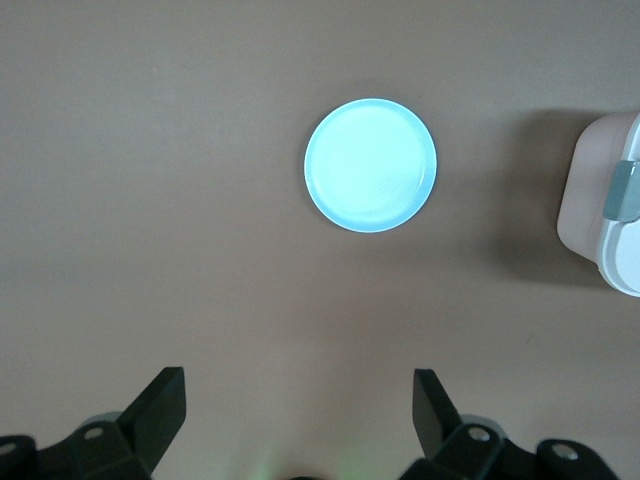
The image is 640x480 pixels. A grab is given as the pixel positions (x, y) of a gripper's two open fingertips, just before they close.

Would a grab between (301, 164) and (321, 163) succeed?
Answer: Yes

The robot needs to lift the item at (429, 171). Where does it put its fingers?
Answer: [[400, 187], [430, 212]]

